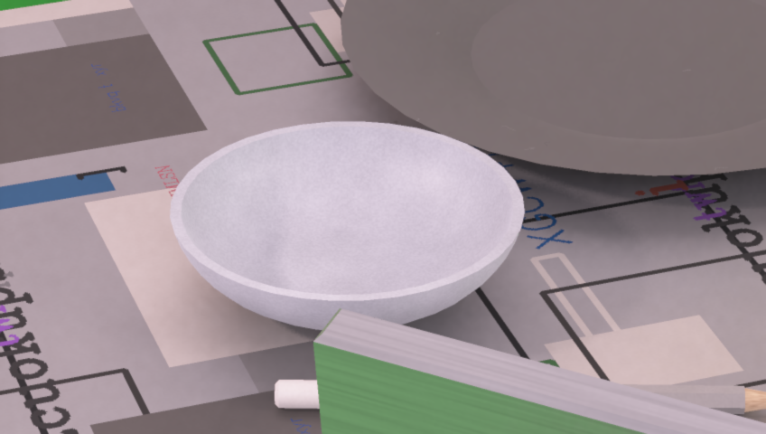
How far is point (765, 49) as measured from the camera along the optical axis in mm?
1007

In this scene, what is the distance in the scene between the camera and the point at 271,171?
36.19 inches

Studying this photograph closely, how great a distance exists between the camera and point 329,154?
3.033 feet

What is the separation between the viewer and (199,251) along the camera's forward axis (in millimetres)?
865

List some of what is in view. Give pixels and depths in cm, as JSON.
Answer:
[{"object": "bowl", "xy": [347, 221], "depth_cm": 91.7}]

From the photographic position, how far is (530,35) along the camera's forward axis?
1015 mm

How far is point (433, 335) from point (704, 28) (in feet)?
1.901

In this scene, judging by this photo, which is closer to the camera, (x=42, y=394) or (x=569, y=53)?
(x=42, y=394)

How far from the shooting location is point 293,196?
920 mm

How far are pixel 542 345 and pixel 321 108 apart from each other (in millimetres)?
146

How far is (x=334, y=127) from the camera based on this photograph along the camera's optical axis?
3.030 ft

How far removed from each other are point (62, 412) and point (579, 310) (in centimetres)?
14.5

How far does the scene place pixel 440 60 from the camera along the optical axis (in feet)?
3.253

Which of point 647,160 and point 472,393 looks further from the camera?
point 647,160

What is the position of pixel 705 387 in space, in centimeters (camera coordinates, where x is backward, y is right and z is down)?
(-83.9, 8.3, 4.4)

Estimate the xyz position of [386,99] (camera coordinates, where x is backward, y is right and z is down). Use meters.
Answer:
(-0.958, 0.001, -0.035)

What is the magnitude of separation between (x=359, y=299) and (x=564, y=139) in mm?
124

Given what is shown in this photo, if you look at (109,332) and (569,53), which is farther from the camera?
(569,53)
